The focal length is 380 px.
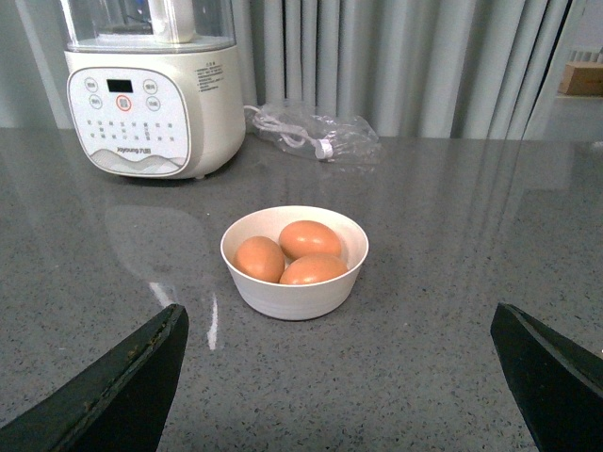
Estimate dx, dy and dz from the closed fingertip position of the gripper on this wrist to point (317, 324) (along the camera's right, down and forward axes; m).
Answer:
(0.004, 0.050, 0.188)

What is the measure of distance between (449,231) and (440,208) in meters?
0.056

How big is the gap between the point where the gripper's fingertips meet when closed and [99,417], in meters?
0.057

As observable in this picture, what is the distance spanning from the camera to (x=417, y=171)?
1.850 feet

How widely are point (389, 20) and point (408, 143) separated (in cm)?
20.9

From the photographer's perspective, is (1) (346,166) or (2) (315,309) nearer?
(2) (315,309)

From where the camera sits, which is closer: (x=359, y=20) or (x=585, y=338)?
(x=585, y=338)

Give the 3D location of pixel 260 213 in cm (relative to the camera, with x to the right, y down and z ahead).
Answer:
(-3.8, -1.6, 34.3)

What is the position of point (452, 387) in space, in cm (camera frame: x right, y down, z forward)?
(9.7, 10.2, 24.1)

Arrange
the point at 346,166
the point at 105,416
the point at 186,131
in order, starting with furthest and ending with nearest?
the point at 346,166 → the point at 186,131 → the point at 105,416

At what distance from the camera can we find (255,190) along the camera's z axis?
0.499 meters

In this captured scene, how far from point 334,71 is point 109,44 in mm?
366

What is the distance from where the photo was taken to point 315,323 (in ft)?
0.950

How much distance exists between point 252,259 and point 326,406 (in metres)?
0.119

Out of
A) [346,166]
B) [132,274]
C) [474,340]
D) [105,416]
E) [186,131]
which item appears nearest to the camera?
[105,416]

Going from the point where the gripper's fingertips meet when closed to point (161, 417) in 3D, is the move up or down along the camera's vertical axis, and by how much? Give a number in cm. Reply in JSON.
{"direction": "down", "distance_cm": 2.1}

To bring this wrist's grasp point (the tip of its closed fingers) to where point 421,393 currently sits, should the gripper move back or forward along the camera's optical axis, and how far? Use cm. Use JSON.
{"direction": "forward", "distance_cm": 13.7}

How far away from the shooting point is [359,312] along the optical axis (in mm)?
301

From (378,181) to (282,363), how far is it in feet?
1.117

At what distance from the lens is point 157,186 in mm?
508

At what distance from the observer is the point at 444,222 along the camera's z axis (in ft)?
1.407

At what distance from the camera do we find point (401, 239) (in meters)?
0.396

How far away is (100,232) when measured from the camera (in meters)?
0.406

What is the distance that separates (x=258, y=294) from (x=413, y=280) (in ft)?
0.479

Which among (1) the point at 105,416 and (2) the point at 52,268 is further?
(2) the point at 52,268

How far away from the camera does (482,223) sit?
0.427 meters

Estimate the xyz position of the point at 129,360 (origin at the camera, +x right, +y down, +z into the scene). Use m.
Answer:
(-0.035, 0.026, 0.075)
